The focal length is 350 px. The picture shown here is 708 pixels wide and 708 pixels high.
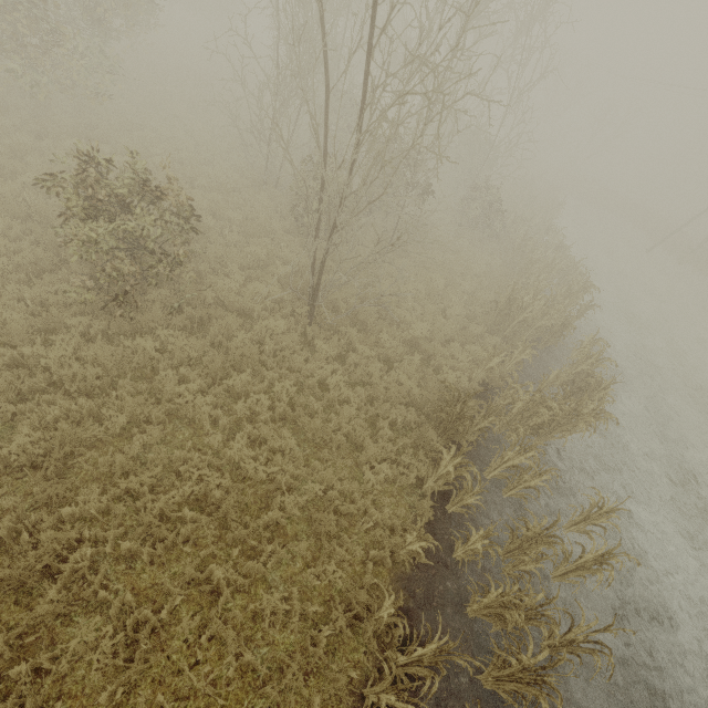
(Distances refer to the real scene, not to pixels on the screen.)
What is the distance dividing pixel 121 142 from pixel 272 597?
15221 millimetres

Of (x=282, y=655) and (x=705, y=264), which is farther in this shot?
(x=705, y=264)

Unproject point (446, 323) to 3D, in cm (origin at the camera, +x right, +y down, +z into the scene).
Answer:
(304, -100, 1164)

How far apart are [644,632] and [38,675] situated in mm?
9857

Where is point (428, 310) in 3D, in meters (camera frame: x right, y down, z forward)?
(2.42, -1.42, 11.48)

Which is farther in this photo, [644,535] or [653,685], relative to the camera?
[644,535]

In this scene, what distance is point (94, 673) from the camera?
411cm

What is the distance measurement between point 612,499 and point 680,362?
1217 cm

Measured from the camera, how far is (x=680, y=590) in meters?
7.86

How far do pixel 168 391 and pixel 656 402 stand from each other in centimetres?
1629

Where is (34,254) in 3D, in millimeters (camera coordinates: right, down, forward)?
(-7339, -2277, 8141)

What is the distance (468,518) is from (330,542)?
3024 millimetres

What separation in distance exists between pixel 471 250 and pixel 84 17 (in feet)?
56.7

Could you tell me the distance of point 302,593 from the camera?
5.45 m

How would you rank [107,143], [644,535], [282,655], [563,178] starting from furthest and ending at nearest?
1. [563,178]
2. [107,143]
3. [644,535]
4. [282,655]

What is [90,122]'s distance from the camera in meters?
13.8

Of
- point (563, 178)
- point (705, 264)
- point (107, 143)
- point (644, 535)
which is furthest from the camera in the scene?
point (563, 178)

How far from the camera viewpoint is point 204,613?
493cm

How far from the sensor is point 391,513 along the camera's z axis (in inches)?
262

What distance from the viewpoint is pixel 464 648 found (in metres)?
5.65

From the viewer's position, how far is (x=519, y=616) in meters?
5.57

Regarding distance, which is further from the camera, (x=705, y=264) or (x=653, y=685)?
(x=705, y=264)

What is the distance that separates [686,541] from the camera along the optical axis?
352 inches
